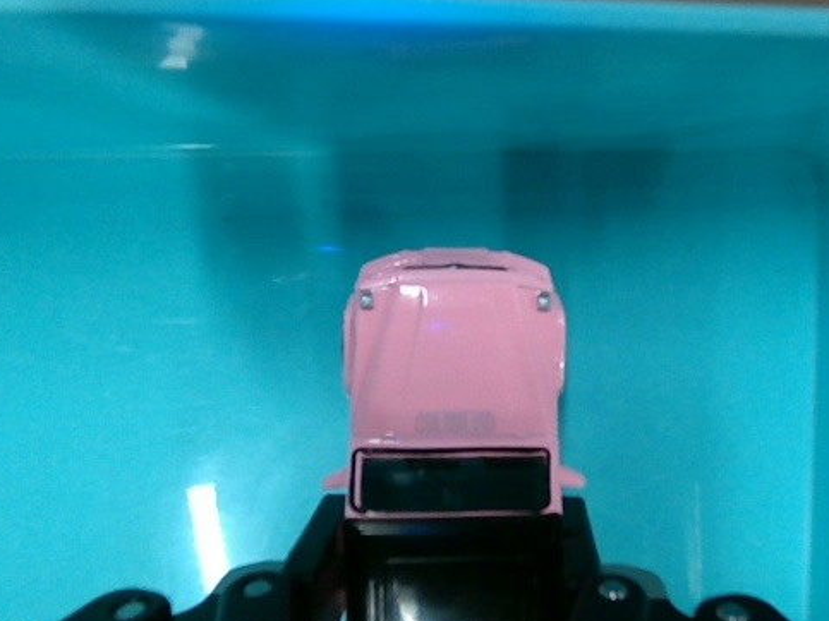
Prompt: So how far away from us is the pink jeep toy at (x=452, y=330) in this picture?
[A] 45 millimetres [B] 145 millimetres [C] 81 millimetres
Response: [B]

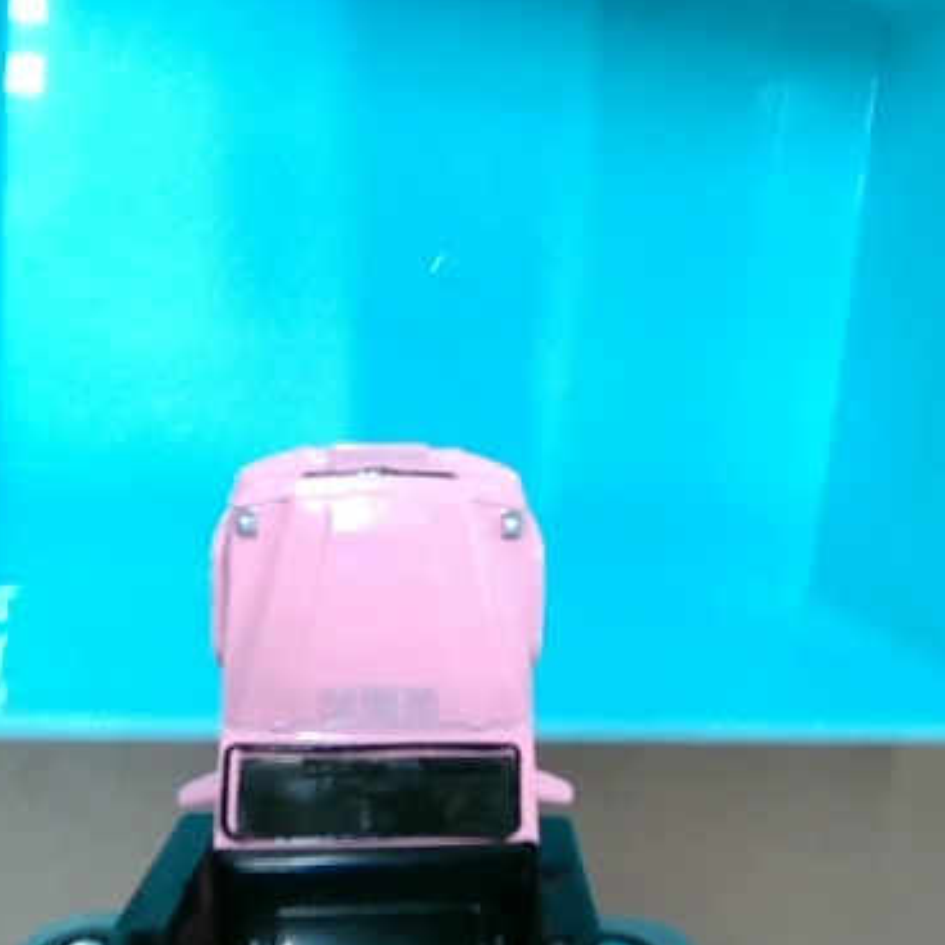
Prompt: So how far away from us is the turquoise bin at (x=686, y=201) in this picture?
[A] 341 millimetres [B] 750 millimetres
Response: [A]

